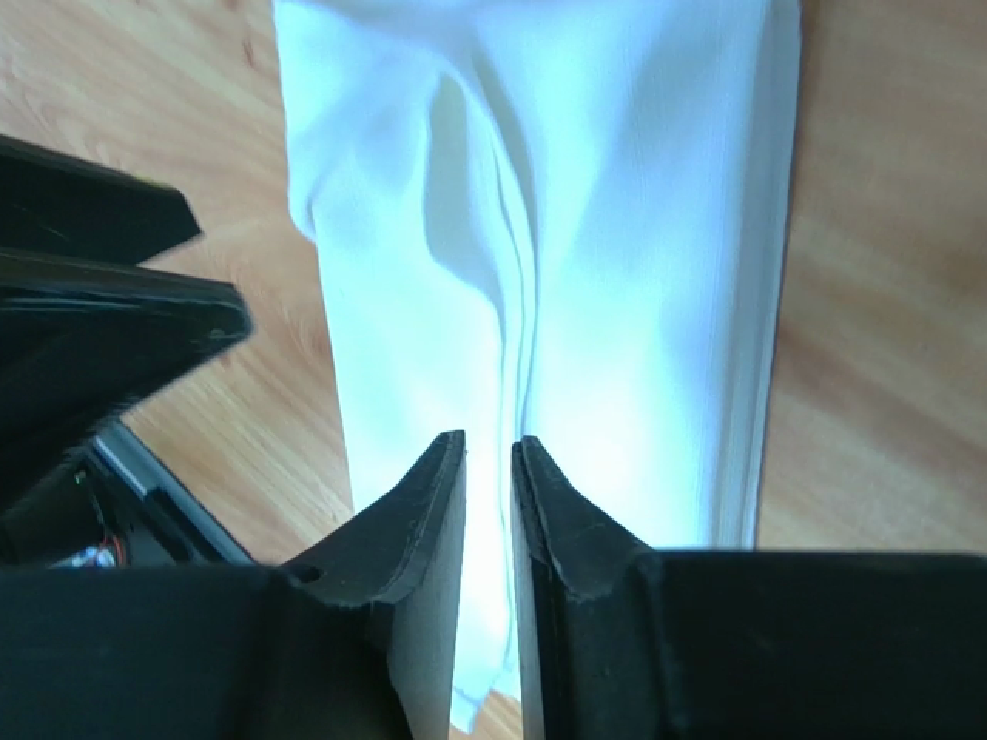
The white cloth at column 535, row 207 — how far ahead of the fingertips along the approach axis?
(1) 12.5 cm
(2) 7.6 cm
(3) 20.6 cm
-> 2
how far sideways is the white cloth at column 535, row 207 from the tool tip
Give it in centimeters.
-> right by 1.4 cm
